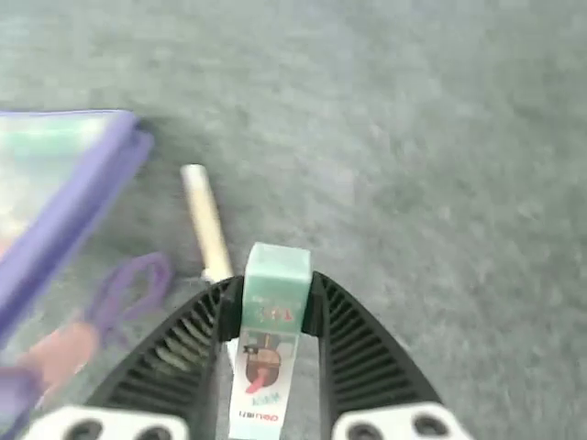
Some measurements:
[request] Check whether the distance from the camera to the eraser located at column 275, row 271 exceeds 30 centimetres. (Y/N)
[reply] N
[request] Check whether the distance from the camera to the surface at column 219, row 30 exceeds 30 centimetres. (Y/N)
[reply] N
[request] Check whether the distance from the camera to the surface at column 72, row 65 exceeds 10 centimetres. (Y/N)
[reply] Y
